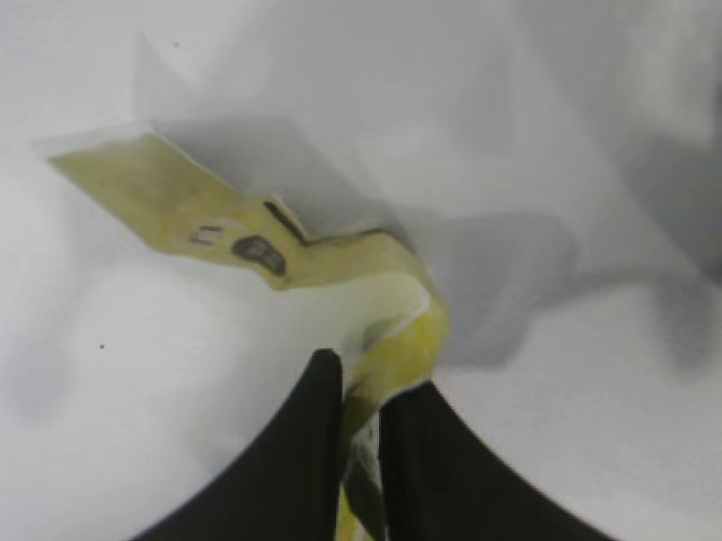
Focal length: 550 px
1. how far away is pixel (78, 209) from the camera in this shot
(Unit: m) Just the number.
0.121
2. how about the waste paper seen at (282, 249), is it farther than 0.06 metres from the camera
Yes or no?
yes
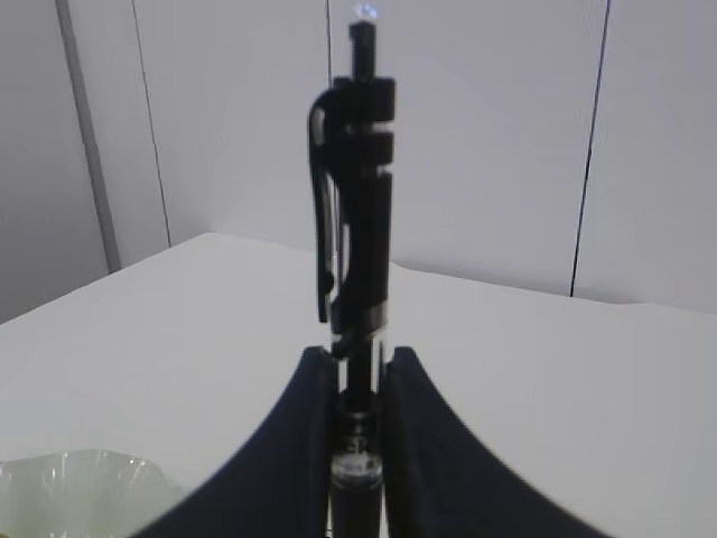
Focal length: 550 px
3. how far away is the pen seen at (355, 214) from the camera in this shot
(Unit: m) Just the number.
0.097
4. how about pixel (109, 113), is it farther than 2 metres from the camera
Yes or no?
no
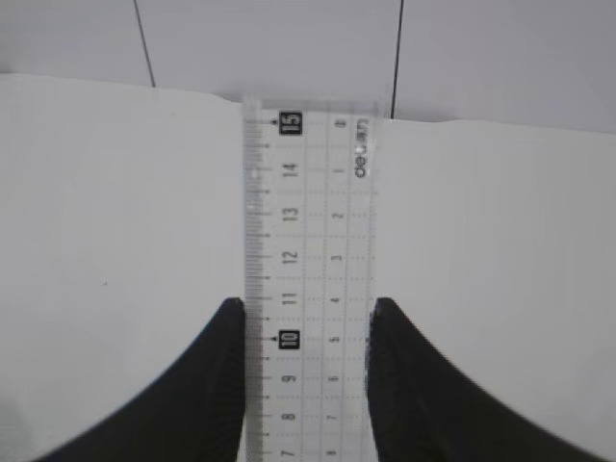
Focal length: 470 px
5. how far away is pixel (516, 378) from the camera in this shot
(Unit: m) Just the number.
0.339
6. how about pixel (592, 393), is it farther than 0.7 metres from the camera
Yes or no?
no
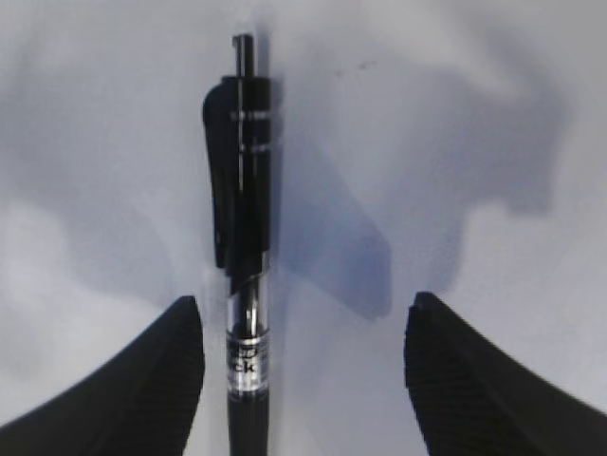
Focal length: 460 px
7. how far away is the pen seen at (245, 247) from the camera in this shot
(Unit: m) Just the number.
0.116
8. how about pixel (289, 370), is it farther than 0.3 metres from the camera
Yes or no?
no
